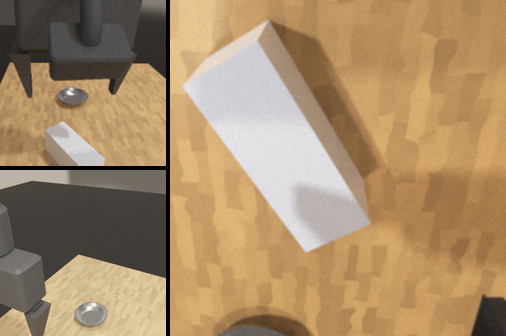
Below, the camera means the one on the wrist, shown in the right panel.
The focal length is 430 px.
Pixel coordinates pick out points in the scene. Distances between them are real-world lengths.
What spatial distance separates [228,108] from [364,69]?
8.0 centimetres

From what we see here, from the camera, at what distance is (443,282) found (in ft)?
1.01

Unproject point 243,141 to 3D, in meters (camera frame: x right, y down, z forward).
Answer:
(-0.044, -0.012, 0.197)

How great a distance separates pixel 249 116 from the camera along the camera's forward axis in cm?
19.1

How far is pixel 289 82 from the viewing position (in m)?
0.20

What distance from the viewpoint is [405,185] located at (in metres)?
0.27

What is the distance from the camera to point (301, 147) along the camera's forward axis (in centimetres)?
20.0

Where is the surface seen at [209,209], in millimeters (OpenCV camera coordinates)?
(-83, 26, 269)

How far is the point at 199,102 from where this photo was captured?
0.19 m

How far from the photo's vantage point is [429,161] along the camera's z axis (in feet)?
0.85

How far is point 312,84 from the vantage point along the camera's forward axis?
23.3cm

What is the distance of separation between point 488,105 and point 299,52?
108 mm

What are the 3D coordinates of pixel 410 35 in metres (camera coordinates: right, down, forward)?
(0.037, -0.067, 0.223)

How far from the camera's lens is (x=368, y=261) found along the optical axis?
29.5 cm
